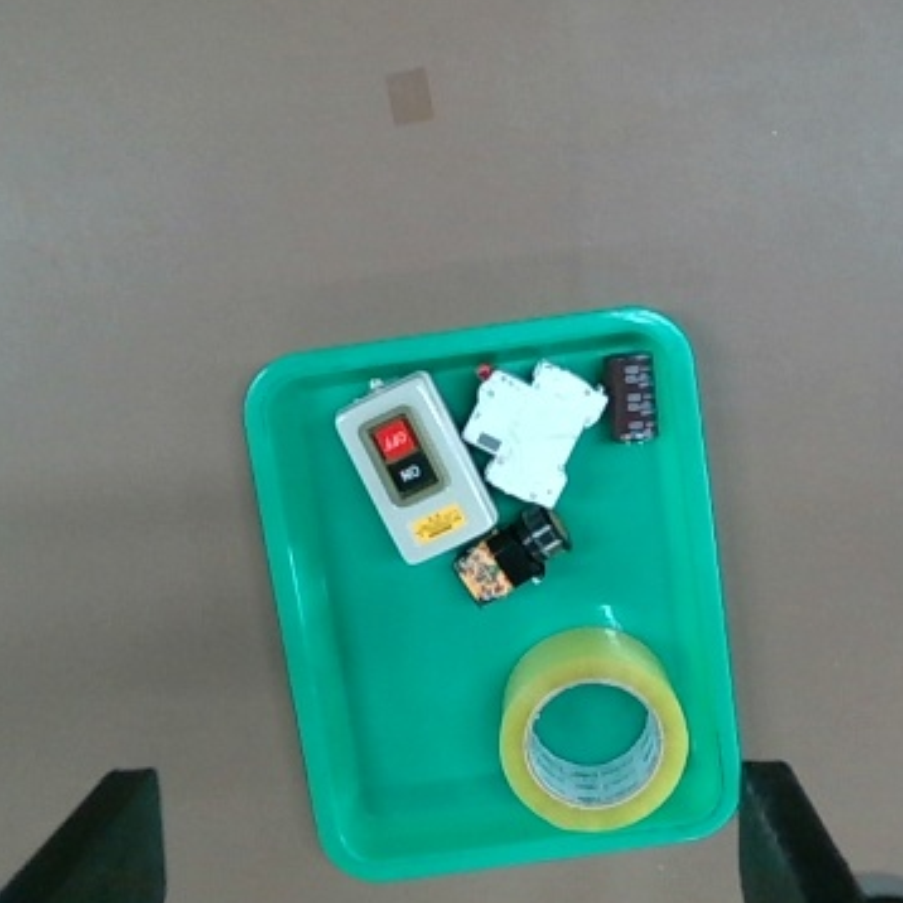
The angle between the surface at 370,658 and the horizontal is 1°.
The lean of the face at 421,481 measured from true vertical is 84°.
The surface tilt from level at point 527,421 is 3°.
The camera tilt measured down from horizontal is 79°.
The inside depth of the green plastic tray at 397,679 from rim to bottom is 2.7 cm.
